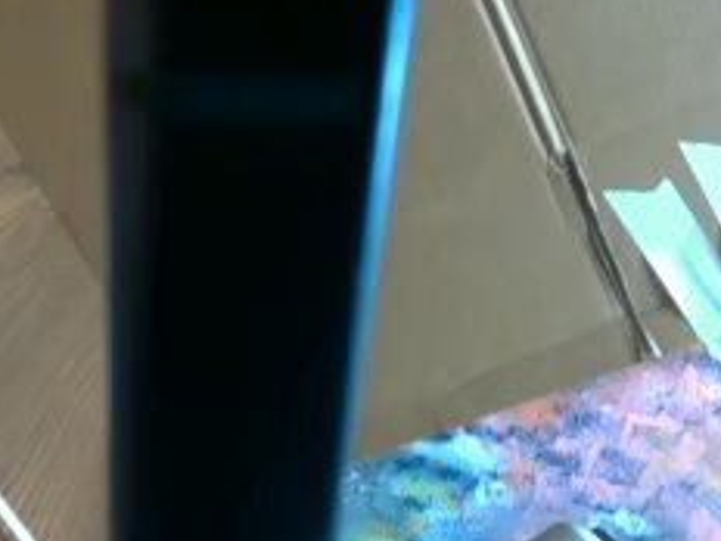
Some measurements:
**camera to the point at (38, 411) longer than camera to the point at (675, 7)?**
no

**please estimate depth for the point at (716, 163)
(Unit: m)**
0.950

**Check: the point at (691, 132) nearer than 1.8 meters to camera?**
yes

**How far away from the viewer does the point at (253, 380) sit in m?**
0.045

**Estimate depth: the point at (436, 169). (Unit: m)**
0.952

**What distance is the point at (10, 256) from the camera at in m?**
0.841

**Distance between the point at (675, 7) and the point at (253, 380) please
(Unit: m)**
0.920

